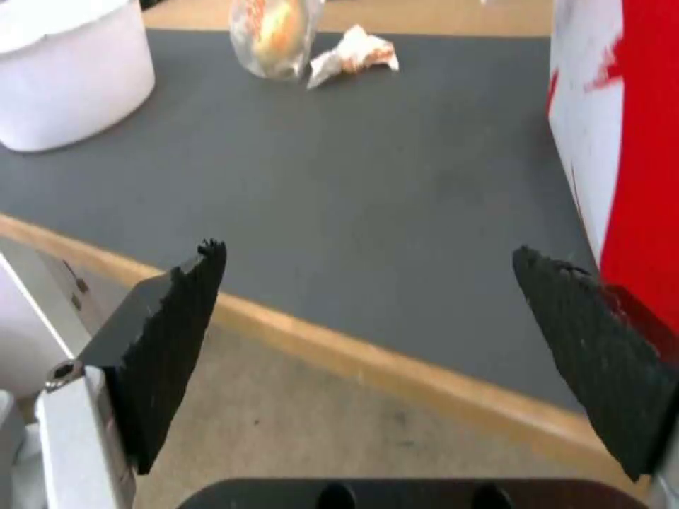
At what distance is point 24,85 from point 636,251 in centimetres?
51.3

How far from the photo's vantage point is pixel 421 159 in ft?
1.031

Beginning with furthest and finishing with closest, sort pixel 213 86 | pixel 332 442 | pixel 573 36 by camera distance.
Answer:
1. pixel 332 442
2. pixel 213 86
3. pixel 573 36

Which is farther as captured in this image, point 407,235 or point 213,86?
point 213,86

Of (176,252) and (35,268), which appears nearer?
(176,252)

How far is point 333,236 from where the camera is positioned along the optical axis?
27.0 centimetres

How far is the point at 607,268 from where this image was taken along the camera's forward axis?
0.171 meters

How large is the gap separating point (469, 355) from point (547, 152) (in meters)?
0.184

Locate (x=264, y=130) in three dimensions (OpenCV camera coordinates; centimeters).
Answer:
(-8.4, -9.9, 36.9)

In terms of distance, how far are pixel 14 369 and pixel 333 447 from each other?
103.9cm

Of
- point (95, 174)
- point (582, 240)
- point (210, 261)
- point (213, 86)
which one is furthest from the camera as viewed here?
point (213, 86)

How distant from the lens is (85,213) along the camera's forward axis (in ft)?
1.053

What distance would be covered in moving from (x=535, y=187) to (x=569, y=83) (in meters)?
0.090

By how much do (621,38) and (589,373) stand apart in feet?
0.342

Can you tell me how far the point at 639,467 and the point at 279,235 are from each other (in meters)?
0.238

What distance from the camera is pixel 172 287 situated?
95mm

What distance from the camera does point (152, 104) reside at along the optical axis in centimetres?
43.6

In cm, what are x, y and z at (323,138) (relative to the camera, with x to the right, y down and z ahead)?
(-1.9, -8.7, 34.8)

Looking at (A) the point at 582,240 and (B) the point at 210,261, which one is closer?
(B) the point at 210,261

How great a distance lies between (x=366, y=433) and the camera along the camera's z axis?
0.887 m

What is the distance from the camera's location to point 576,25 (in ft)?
0.579

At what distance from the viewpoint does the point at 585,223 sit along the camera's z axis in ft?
0.645

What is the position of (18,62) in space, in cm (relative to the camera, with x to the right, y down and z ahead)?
(-32.0, -14.1, 33.7)
